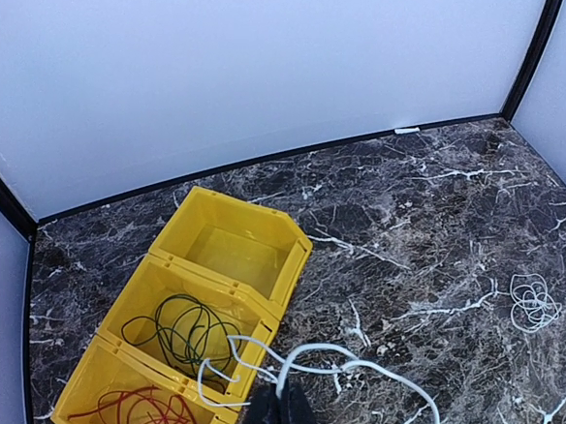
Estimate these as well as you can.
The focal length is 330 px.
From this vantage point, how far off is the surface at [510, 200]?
approximately 0.550 m
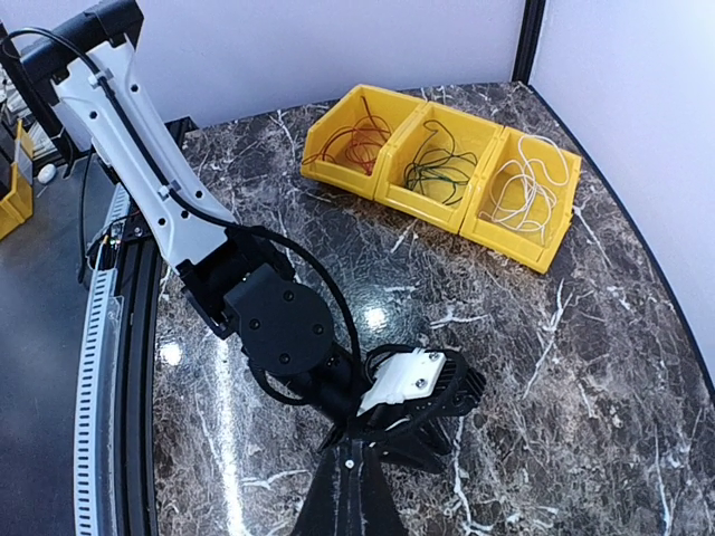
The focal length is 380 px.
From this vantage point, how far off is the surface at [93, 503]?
approximately 0.331 m
